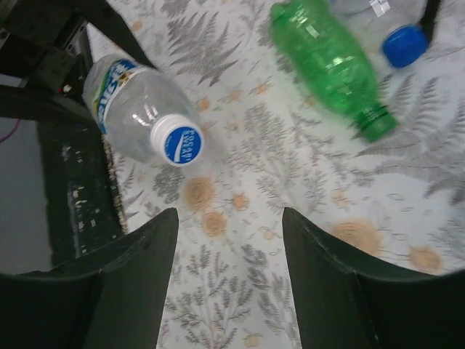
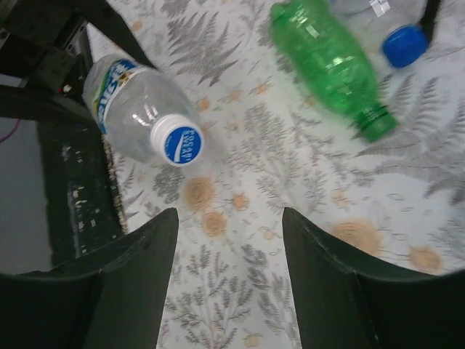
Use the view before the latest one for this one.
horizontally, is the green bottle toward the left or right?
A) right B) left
A
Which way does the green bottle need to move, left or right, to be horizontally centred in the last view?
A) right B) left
B
